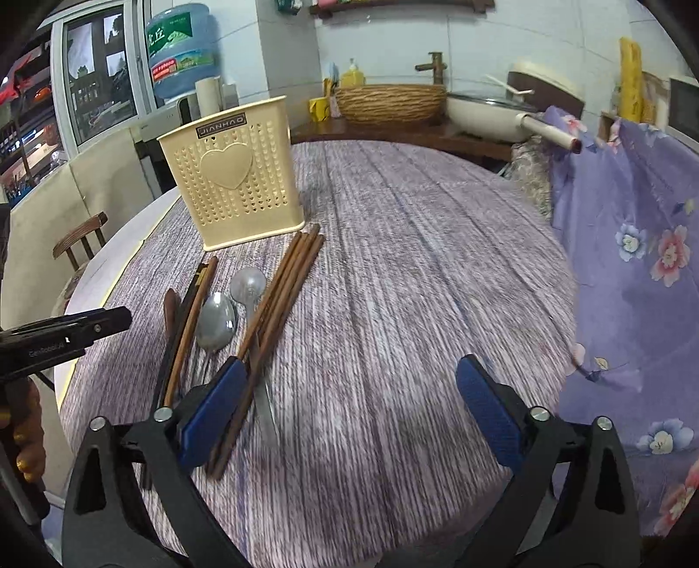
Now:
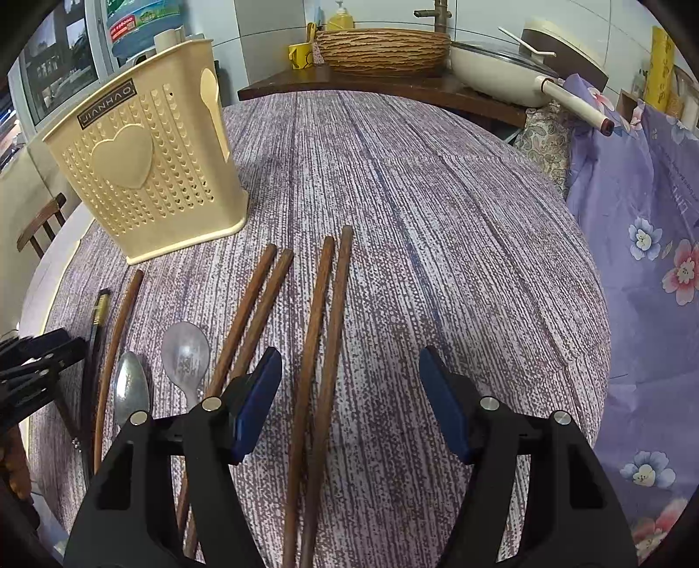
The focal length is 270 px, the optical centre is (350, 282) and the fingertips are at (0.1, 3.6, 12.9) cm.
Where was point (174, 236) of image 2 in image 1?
[251, 230]
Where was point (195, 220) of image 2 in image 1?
[269, 218]
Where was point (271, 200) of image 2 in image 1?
[321, 212]
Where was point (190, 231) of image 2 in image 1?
[264, 227]
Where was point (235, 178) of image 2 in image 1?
[298, 194]
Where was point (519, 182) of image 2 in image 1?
[497, 196]
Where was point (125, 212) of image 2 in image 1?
[216, 207]
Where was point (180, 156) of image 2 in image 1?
[269, 170]
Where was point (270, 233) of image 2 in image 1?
[325, 230]
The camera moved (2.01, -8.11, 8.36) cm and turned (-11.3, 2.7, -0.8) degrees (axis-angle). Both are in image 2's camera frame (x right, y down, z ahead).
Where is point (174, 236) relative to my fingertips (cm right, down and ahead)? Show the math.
In image 1: (251, 230)
Lens distortion: large, but it mostly cancels out here
Corrected for the turn = (251, 230) rotated by (11.3, -2.7, 0.8) degrees = (231, 169)
Disparity in y = 169 - 236 = -67 px
Pixels from centre = 169 - 282 = -113 px
Depth = (focal length * move down - pixels from centre * move ahead) / disparity = (270 * (-8.11) - (-113) * 8.36) / (-67) = (-2189.7 - (-944.68)) / (-67) = -1245.02 / (-67) = 18.6 cm
Right of the camera ≈ -14.6 cm
Down from the camera ≈ -3.7 cm
From the fingertips = (right, down, depth) - fingertips = (-14.6, -3.7, 18.6) - (0.1, 3.6, 12.9) = (-14.7, -7.3, 5.7) cm
Would the fingertips close on that exact spot? no
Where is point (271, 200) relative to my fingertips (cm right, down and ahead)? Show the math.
In image 1: (321, 212)
Lens distortion: small
Corrected for the turn = (321, 212) rotated by (11.3, -2.7, 0.8) degrees = (307, 150)
Disparity in y = 150 - 200 = -50 px
Pixels from centre = 150 - 282 = -132 px
Depth = (focal length * move down - pixels from centre * move ahead) / disparity = (270 * (-8.11) - (-132) * 8.36) / (-50) = (-2189.7 - (-1103.52)) / (-50) = -1086.18 / (-50) = 21.7 cm
Right of the camera ≈ -6.8 cm
Down from the camera ≈ -7.0 cm
From the fingertips = (right, down, depth) - fingertips = (-6.8, -7.0, 21.7) - (0.1, 3.6, 12.9) = (-6.9, -10.6, 8.8) cm
Would the fingertips close on that exact spot? no
